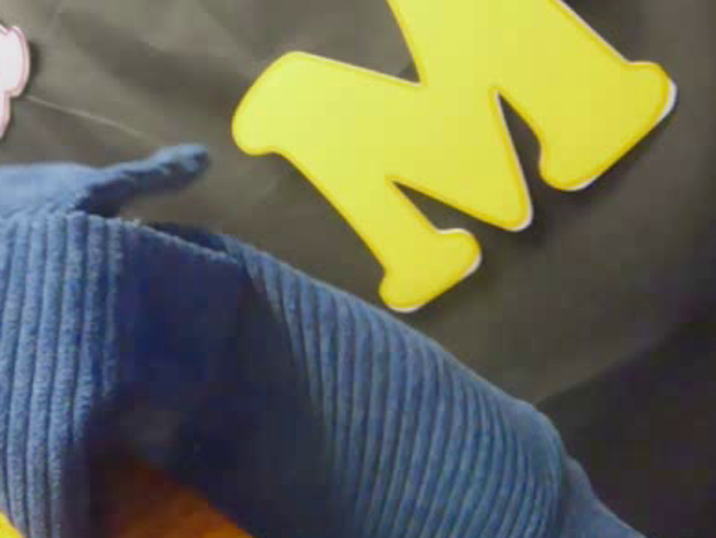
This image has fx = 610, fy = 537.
Camera-to-pixel (142, 505) range? Tell me briefly.
=> Roughly 10.7 centimetres from the viewpoint.
Depth of pixel (376, 210) minus depth of the blue cloth near (356, 448)? Answer in a sentence.
=> Pixel (376, 210) is 41.5 centimetres farther back.
Where along the depth axis is pixel (328, 76), counting from the camera? Answer in a sentence.
=> That's 52.1 centimetres.
From where this photo was taken, how far away is pixel (492, 260)? Answer in a sentence.
=> It's roughly 53.7 centimetres from the lens.
Give me the direct distance from pixel (492, 260) to the blue cloth near (356, 448). Answer in a sentence.
=> That's roughly 42.3 centimetres.
How distant is pixel (468, 52) from pixel (433, 201)? Tell me briefly.
=> ~14.9 centimetres
How much more depth does pixel (468, 52) have than pixel (335, 439)? Answer in a sentence.
=> Pixel (468, 52) sits 34.0 centimetres further back.
